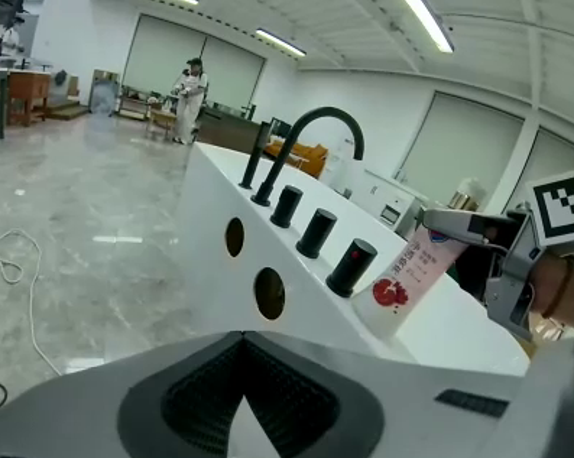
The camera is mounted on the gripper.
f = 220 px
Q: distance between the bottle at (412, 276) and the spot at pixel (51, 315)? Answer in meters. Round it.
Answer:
They're about 1.0 m apart.
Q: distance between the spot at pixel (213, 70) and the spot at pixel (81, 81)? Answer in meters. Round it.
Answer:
They're about 3.1 m apart.
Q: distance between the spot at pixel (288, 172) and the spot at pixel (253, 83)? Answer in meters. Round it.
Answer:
They're about 4.8 m apart.
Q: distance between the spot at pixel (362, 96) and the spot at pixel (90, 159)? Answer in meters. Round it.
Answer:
They're about 4.9 m apart.
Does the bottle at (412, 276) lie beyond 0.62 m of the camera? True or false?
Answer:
False
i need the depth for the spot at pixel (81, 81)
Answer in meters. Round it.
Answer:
About 2.9 m.
